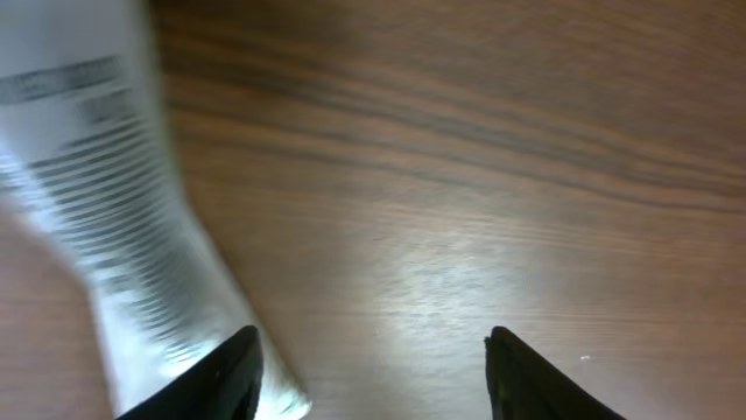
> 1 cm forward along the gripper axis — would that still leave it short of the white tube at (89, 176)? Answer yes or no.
yes
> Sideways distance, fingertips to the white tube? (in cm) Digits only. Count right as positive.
-7.9
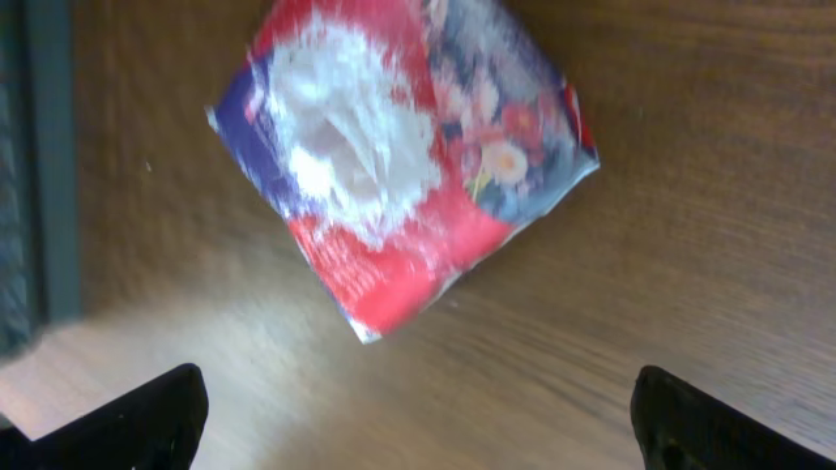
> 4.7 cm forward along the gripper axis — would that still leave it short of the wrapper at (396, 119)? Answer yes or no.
yes
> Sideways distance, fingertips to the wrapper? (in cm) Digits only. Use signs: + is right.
-0.6
